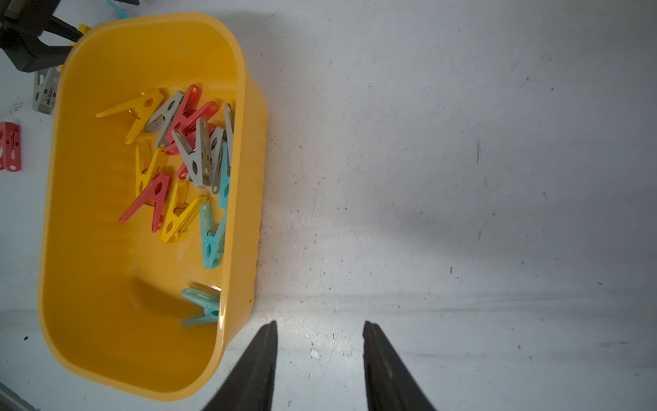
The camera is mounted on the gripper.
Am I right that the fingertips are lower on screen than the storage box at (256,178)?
Yes.

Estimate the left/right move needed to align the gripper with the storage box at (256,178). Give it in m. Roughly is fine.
Estimate: 0.05m left.

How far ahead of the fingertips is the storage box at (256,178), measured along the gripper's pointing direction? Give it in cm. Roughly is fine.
The storage box at (256,178) is 11cm ahead.

